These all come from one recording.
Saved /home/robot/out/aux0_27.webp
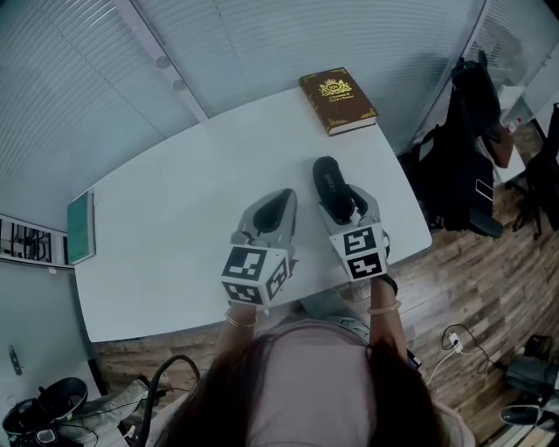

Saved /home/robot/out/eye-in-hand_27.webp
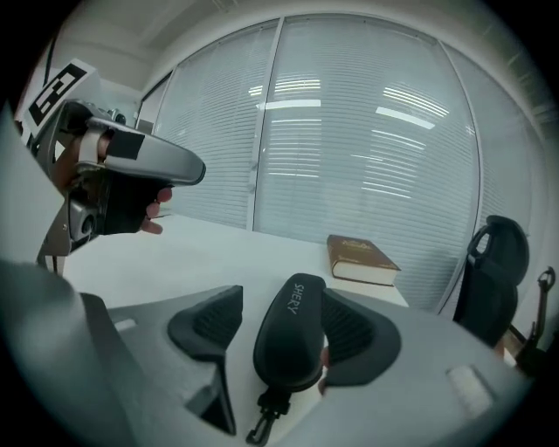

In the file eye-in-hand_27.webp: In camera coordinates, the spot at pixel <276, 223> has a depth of 57.0 cm.
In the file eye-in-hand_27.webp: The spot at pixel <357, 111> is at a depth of 39.1 cm.
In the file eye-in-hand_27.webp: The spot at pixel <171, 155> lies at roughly 6.9 cm from the camera.
